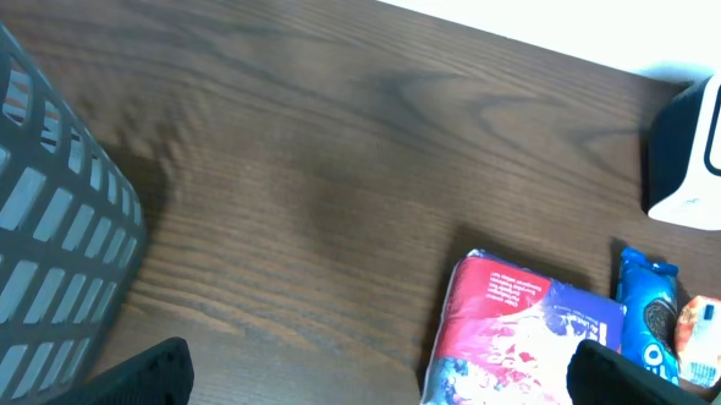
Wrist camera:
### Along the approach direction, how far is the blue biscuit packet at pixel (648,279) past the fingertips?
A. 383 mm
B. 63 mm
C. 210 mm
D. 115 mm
C.

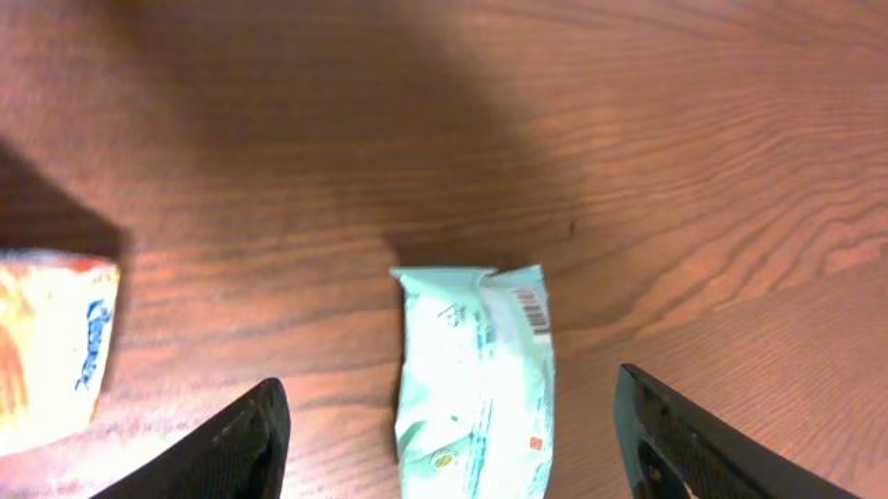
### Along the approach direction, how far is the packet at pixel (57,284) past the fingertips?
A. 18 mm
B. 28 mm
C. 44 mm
C.

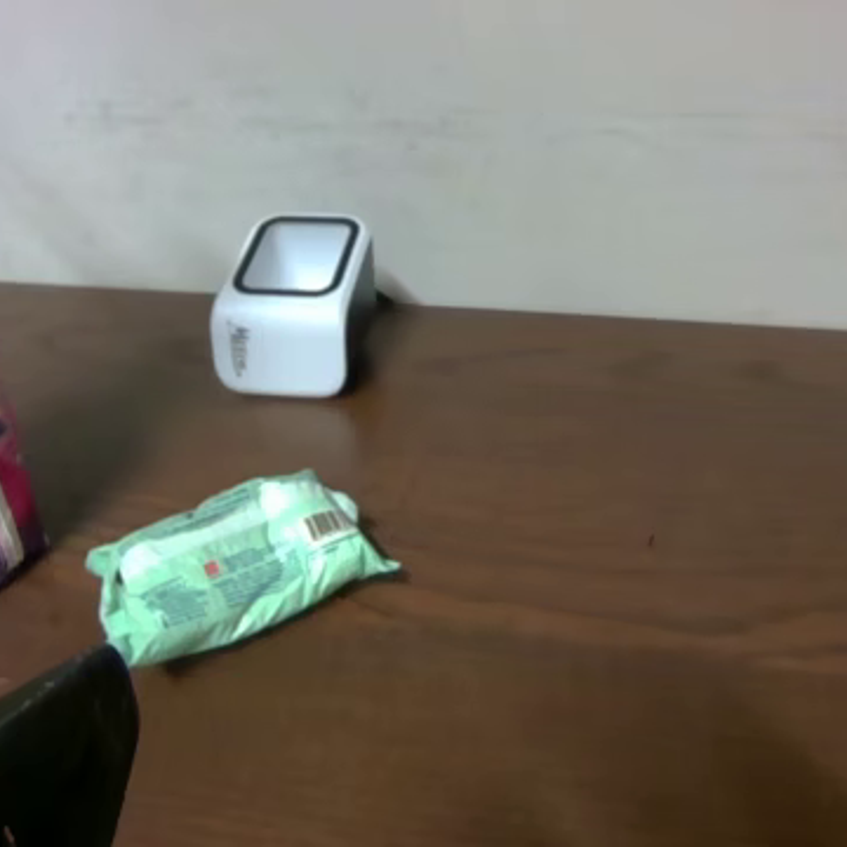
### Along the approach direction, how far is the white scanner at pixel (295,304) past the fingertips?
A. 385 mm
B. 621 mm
A.

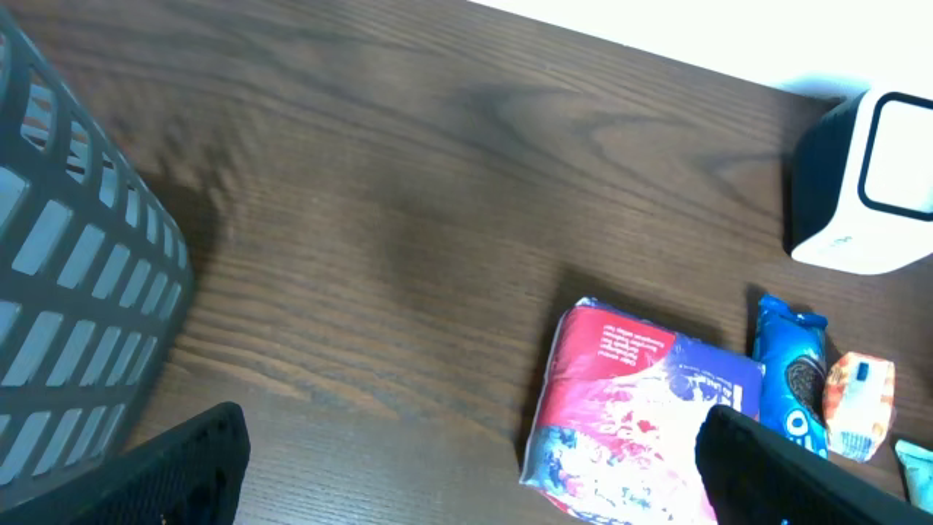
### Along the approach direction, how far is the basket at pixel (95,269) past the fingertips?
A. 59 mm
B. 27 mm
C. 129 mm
C.

